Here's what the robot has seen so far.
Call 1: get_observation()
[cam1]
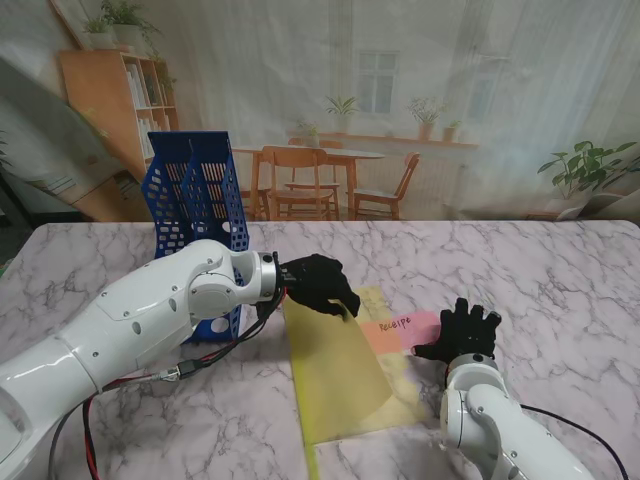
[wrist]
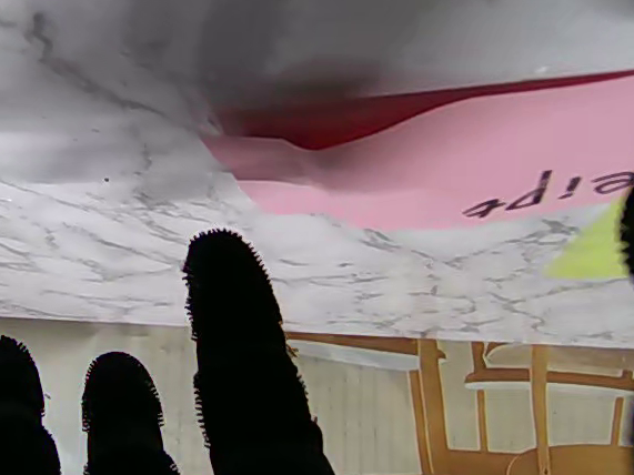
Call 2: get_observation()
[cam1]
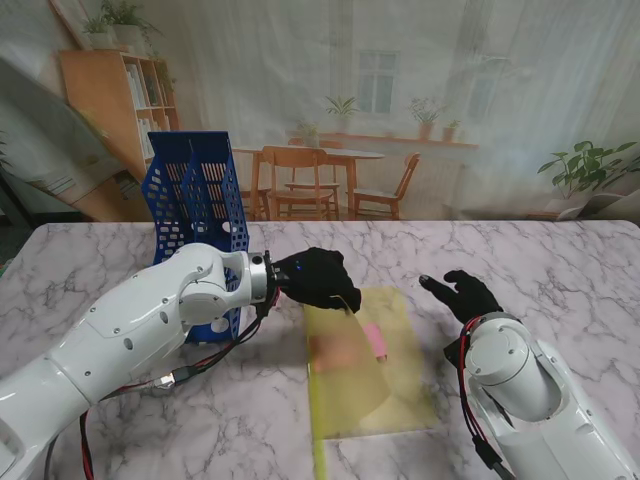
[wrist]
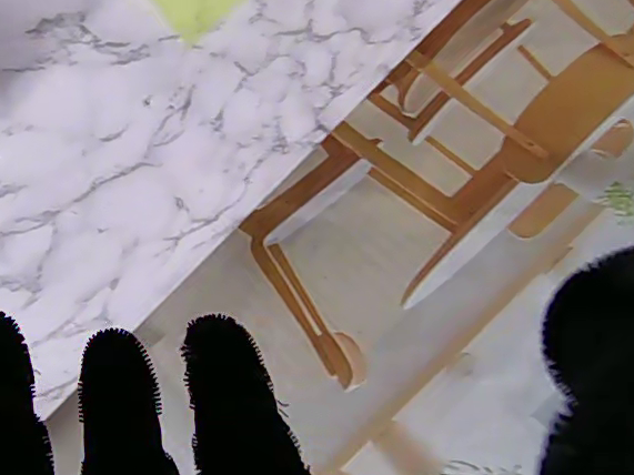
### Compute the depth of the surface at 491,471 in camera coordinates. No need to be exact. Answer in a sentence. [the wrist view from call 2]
The surface at 491,471 lies at roughly 542 millimeters from the camera.

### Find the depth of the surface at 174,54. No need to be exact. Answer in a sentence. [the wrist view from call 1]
The surface at 174,54 lies at roughly 112 millimeters from the camera.

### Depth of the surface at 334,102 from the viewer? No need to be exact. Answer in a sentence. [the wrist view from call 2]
The depth of the surface at 334,102 is 446 millimeters.

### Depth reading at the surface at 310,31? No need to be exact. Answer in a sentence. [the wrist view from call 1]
From the lens, the surface at 310,31 is about 108 millimeters away.

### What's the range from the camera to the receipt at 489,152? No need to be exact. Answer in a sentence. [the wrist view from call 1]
From the lens, the receipt at 489,152 is about 158 millimeters away.

